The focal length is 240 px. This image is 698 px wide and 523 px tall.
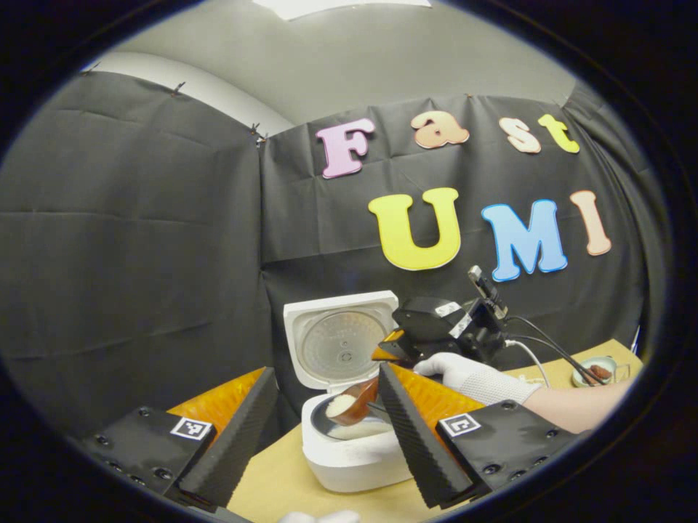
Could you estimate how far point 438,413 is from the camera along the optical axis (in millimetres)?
81

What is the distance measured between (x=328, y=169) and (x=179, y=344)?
1.041 meters

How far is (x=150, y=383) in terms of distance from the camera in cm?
42.4

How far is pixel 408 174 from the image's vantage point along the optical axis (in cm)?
89.9

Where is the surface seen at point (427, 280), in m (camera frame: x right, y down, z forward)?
(0.303, 0.079, 0.852)

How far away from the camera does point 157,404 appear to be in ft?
1.338

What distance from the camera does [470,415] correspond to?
0.226 ft

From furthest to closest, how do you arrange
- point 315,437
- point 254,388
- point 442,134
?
point 442,134 > point 315,437 > point 254,388

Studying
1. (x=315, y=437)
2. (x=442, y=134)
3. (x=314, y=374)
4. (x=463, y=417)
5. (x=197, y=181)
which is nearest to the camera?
(x=463, y=417)

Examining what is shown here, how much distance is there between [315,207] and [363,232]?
26.0 cm

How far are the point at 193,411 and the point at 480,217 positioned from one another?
3.203 ft

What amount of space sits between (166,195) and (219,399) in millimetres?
865

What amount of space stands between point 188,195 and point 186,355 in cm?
68.2

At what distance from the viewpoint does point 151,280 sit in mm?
537

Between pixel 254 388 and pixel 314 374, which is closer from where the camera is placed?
pixel 254 388

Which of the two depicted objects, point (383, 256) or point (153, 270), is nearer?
point (153, 270)

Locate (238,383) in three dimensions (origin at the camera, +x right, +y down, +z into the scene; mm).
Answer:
(-64, 84, 109)

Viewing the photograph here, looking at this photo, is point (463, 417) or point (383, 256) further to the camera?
point (383, 256)

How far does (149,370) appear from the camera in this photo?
443mm

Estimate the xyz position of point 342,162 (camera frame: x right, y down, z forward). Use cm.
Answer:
(-2.2, -52.9, 100.2)

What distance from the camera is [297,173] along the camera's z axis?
106.0cm

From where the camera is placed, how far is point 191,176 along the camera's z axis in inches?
28.41

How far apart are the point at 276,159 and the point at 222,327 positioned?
3.255 ft
